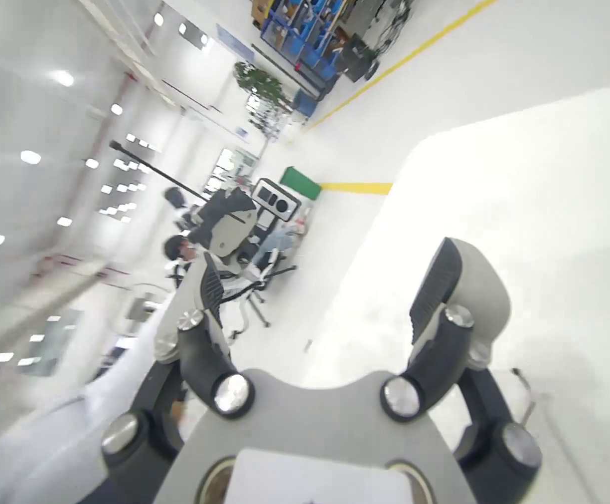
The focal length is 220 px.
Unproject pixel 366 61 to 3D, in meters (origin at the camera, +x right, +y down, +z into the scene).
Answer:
(0.847, -2.610, 2.802)

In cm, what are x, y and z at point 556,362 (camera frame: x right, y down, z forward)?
(21.6, 9.4, 18.2)

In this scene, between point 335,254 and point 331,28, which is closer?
point 335,254

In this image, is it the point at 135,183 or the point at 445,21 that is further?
the point at 135,183

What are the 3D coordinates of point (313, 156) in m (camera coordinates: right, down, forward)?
(0.150, -1.585, 3.575)

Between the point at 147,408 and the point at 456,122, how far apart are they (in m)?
1.770

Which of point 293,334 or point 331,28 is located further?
point 331,28

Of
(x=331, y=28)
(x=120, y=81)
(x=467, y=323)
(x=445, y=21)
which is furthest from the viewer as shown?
(x=120, y=81)

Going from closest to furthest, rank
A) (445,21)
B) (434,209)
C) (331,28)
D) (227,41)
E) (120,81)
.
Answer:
(434,209) < (445,21) < (331,28) < (227,41) < (120,81)

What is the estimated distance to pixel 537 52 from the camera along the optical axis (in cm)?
96.7

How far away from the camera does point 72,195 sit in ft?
18.282

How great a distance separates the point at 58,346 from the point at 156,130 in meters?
5.463

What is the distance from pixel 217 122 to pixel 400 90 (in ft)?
19.953

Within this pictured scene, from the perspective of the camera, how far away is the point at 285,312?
7.415 feet

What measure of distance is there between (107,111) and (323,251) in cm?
683.2

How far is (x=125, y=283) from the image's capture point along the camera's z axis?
6.224 m

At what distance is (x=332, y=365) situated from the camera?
40.9cm

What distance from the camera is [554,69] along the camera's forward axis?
878mm

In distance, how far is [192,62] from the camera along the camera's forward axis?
568.8 cm

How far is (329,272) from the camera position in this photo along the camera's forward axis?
1860 millimetres

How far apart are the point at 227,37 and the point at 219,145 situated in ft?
9.217

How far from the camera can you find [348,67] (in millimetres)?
3029

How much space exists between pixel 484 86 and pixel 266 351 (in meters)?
2.643
